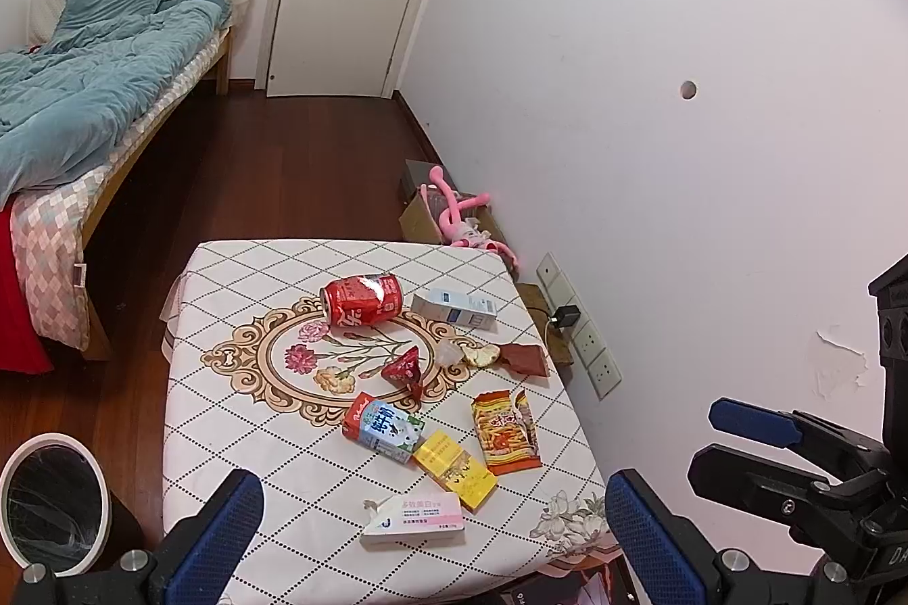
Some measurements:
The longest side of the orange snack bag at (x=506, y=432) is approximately 111 millimetres.
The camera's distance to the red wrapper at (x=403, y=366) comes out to 530 millimetres.
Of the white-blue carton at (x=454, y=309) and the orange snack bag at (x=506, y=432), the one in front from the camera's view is the orange snack bag.
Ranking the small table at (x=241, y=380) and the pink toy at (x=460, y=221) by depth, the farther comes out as the pink toy.
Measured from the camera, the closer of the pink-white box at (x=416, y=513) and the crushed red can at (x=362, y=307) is the pink-white box.
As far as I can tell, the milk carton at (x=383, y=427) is 466 millimetres from the camera.
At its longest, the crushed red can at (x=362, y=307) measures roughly 112 millimetres.
